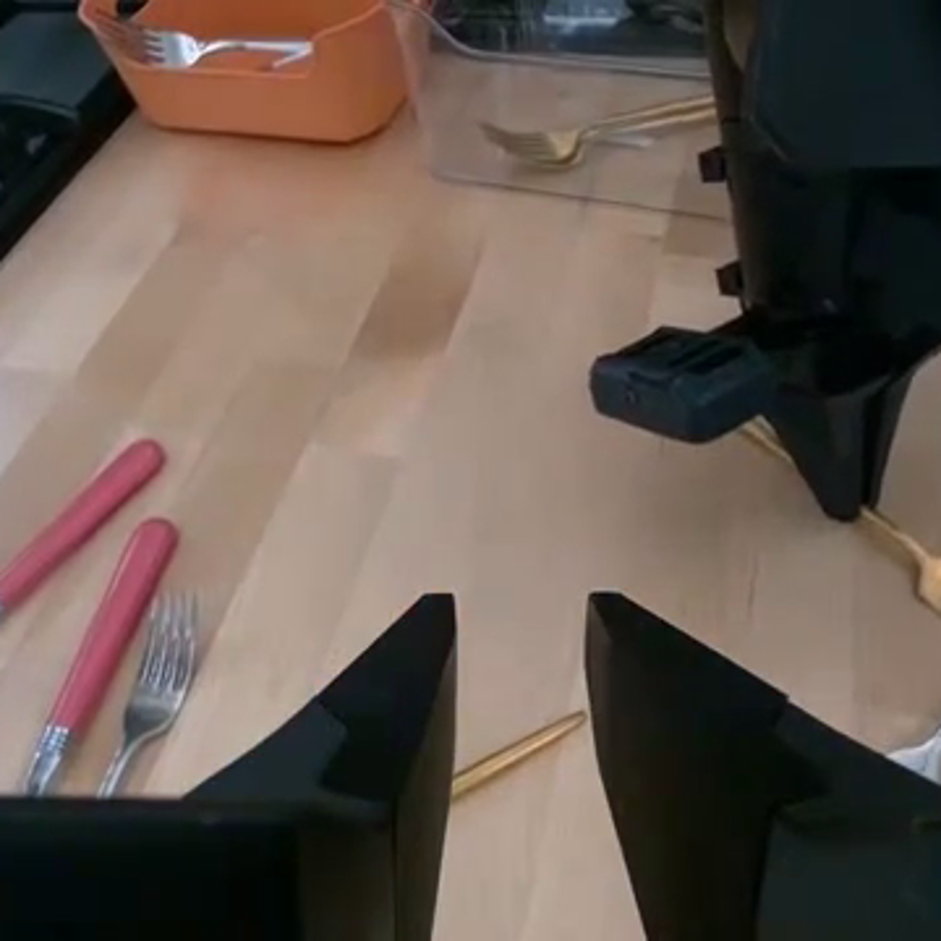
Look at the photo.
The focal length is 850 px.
Operator: Where should a robot be, left or right of the pink handle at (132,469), to pull it away from the side edge of the picture it's nearest? Return JSON.
Robot: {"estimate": "right"}
Operator: To grab the pink handle, should the operator jog the gripper to the left or right, as seen in the camera image? Return JSON.
Robot: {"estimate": "left"}
